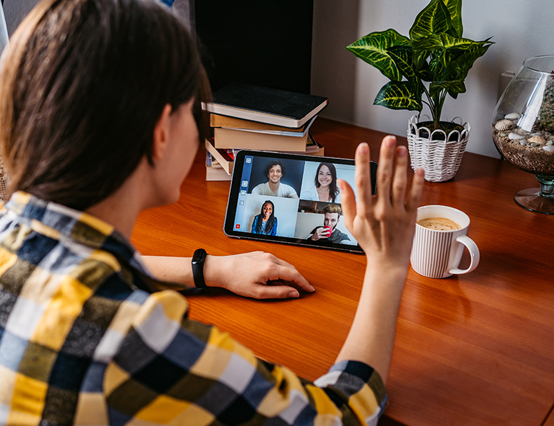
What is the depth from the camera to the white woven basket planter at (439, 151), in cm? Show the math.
Edges: (412, 116), (452, 178)
Physical span parallel to the image plane ≈ 15.9 cm
Span in the image = sqrt((452 - 412)^2 + (178 - 116)^2) = 74 px
Focal length ≈ 520 px
Distance from the camera = focal length * physical span / span in the image = 520 * 15.9 / 74 = 111.7 cm
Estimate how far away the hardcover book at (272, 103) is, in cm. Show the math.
Edges: (213, 93), (320, 110)
Physical span parallel to the image plane ≈ 24.4 cm
Span in the image = sqrt((320 - 213)^2 + (110 - 93)^2) = 108 px
Distance from the camera = focal length * physical span / span in the image = 520 * 24.4 / 108 = 117.5 cm
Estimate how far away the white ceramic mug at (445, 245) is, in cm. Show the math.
Edges: (443, 205), (443, 278)
Physical span parallel to the image plane ≈ 11.7 cm
Span in the image = 278 - 205 = 73 px
Distance from the camera = focal length * physical span / span in the image = 520 * 11.7 / 73 = 83.3 cm
